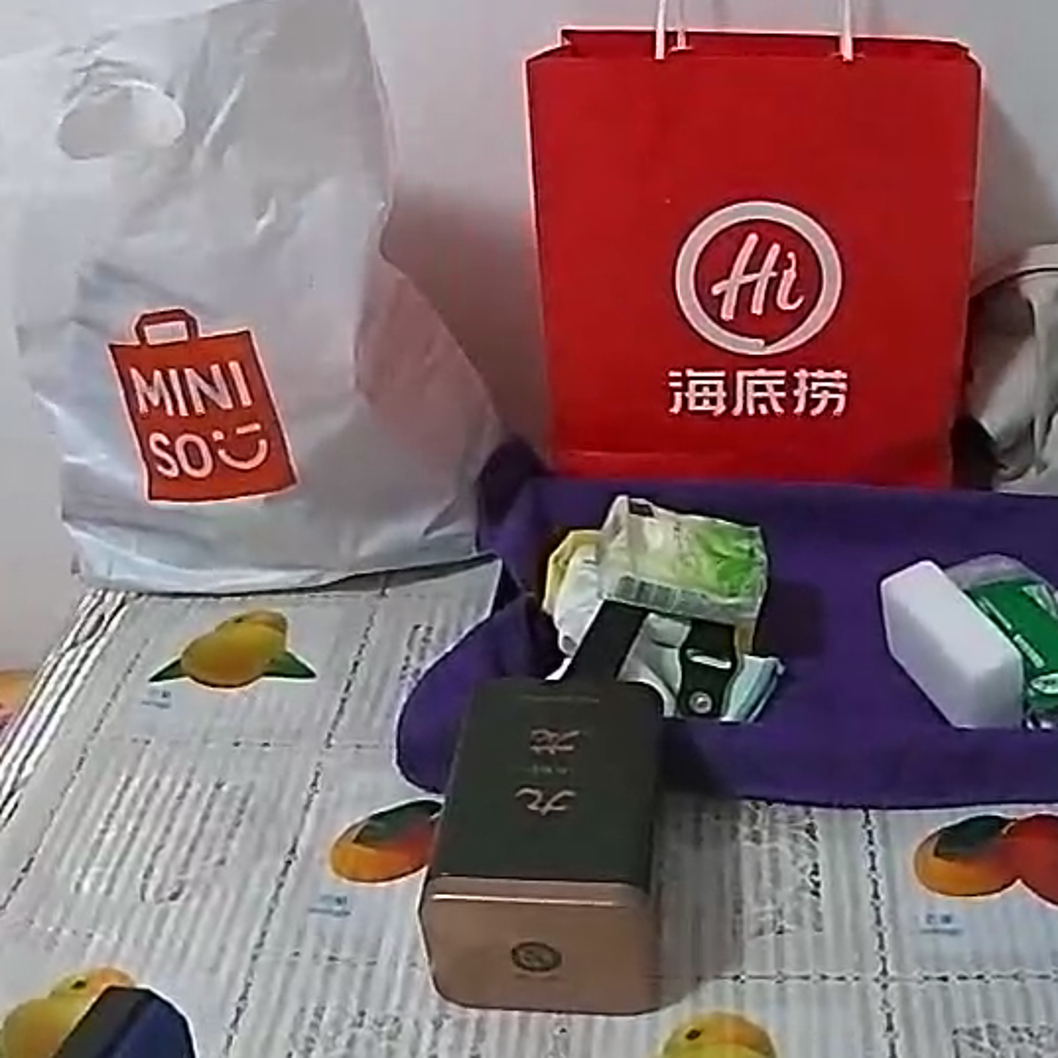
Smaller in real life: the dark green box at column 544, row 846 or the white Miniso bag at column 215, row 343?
dark green box

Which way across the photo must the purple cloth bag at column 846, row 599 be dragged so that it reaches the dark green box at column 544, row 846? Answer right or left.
left

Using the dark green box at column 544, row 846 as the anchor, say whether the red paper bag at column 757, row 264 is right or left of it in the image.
right

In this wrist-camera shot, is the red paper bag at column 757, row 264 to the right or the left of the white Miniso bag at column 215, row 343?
right

